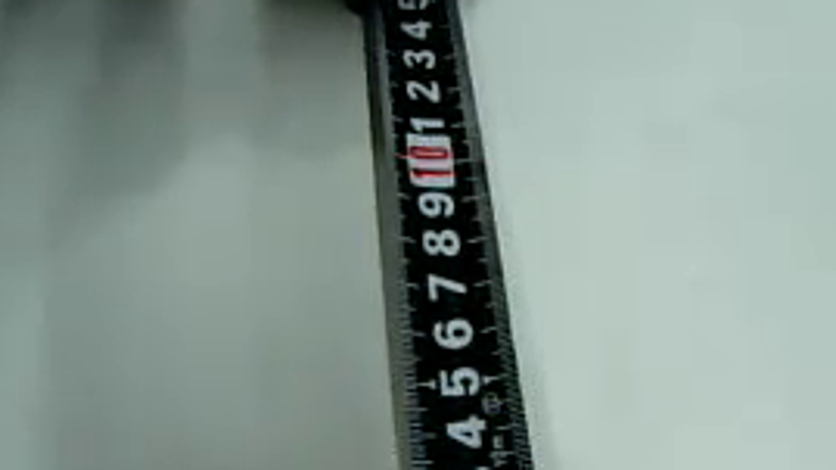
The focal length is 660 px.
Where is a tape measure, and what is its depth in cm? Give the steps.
Pixel: (461, 406)
Edges: (393, 327), (503, 310)
Span in pixels = √((503 - 393)² + (327 - 310)²) = 111 px
Actual span ≈ 2.1 cm
Depth = focal length · actual span / span in pixels = 660 · 2.1 / 111 = 12.5 cm
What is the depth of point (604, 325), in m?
0.14
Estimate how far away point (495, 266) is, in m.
0.13
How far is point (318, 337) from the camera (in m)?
0.14
